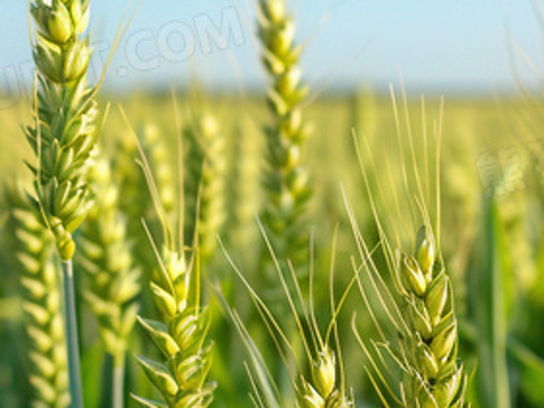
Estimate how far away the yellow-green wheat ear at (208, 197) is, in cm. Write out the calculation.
Edges: (205, 112), (203, 264)
Actual size ≈ 6.3 cm
Apparent size = √((205 − 203)² + (264 − 112)²) = 152 px
Focal length ≈ 1290 px
Depth = focal length × actual size / apparent size = 1290 × 6.3 / 152 = 53.5 cm
